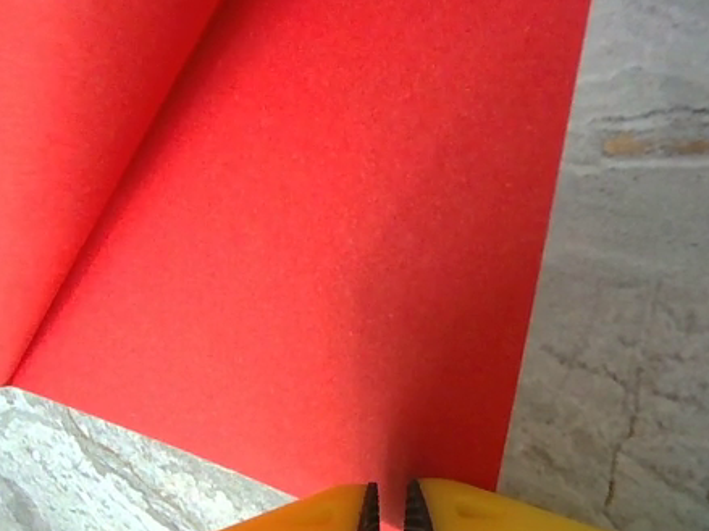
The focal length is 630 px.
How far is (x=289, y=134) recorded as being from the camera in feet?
0.26

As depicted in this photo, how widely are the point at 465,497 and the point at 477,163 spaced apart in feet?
0.14

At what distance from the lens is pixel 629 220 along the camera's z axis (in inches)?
2.52

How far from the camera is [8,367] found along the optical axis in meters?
0.13

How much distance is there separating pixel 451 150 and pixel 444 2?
1.5 cm

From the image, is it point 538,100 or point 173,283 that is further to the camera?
point 173,283

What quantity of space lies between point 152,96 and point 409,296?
42 millimetres

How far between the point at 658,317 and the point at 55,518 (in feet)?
0.48

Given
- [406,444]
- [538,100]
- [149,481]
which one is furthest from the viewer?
[149,481]

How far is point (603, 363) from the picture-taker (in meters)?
0.07

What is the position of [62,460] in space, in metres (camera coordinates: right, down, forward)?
(-0.064, 0.043, 0.141)

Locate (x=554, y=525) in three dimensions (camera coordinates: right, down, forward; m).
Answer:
(0.024, 0.031, 0.072)

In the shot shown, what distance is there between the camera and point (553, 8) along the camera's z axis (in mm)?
60

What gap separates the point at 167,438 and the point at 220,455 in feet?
0.04

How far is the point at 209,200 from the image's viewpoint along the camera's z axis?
9.1 cm

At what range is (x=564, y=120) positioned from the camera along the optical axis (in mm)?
63

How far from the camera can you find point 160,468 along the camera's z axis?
0.12 m

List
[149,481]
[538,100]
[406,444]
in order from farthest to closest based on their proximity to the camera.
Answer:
[149,481] > [406,444] > [538,100]

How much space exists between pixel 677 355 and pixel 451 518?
3.3 centimetres

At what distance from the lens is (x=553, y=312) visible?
72mm

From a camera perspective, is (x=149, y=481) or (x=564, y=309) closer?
(x=564, y=309)

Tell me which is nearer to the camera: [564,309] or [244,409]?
[564,309]

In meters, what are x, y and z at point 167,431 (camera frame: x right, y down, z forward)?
(-0.034, 0.030, 0.116)
